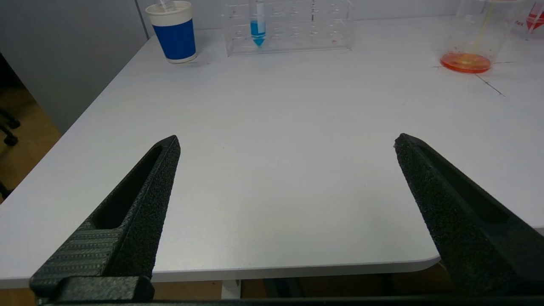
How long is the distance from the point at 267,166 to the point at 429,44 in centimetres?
43.2

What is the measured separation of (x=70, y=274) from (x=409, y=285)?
796 mm

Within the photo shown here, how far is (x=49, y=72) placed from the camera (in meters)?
0.814

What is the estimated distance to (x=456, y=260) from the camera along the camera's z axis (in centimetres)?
8.1

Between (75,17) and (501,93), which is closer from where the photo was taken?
(501,93)

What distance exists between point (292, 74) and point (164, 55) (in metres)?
0.279

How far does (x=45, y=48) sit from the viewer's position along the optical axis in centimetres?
76.2

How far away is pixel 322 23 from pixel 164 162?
586 millimetres

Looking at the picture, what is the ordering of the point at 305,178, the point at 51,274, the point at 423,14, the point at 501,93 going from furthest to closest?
the point at 423,14 → the point at 501,93 → the point at 305,178 → the point at 51,274

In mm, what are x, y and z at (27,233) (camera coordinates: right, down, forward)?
(-226, 77, 254)

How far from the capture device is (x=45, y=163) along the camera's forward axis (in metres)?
0.326

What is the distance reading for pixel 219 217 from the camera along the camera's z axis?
25.4cm

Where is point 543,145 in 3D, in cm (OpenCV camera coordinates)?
(29.8, -0.6, 29.5)

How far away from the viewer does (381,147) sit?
1.015 ft

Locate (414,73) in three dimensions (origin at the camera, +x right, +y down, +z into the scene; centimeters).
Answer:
(23.0, -12.3, 43.3)

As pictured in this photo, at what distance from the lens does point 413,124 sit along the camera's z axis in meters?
0.336

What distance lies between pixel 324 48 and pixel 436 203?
0.492m

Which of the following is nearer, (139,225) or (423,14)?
(139,225)

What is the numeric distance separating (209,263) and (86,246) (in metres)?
0.167

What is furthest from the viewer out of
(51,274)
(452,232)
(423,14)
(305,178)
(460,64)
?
(423,14)

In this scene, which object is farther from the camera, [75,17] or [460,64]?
[75,17]

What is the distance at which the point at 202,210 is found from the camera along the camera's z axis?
26.2 cm

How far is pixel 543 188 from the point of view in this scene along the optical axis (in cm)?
25.4
